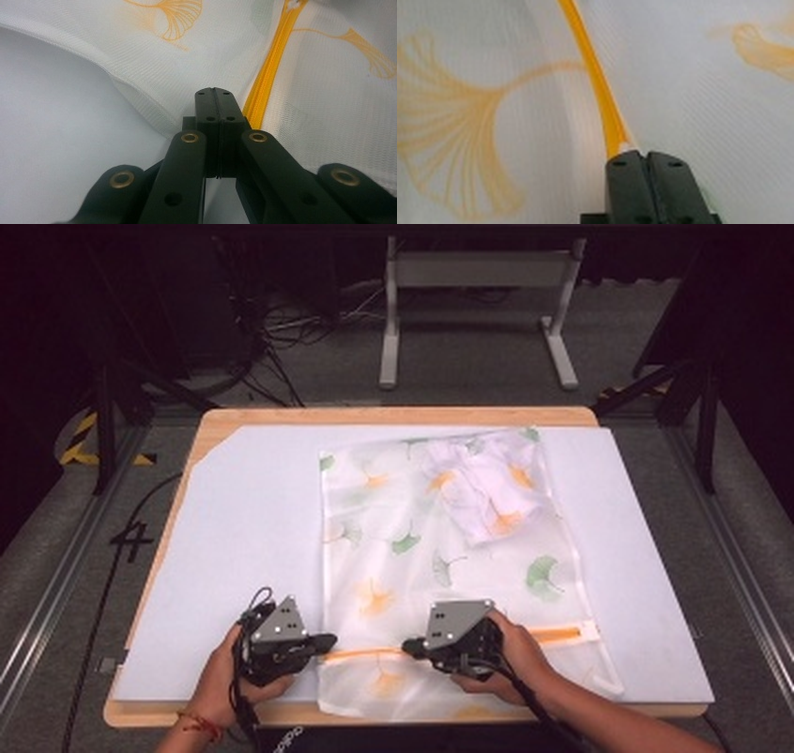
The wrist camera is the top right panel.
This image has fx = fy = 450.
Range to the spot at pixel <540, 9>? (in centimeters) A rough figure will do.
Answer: 16 cm
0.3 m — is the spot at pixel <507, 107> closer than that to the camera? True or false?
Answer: True
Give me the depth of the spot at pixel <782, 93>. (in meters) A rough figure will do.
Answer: 0.15 m
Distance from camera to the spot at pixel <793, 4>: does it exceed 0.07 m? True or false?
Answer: True
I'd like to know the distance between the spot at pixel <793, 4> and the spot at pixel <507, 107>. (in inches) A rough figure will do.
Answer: 5 in
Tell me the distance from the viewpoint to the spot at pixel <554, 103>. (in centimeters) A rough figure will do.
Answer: 14 cm
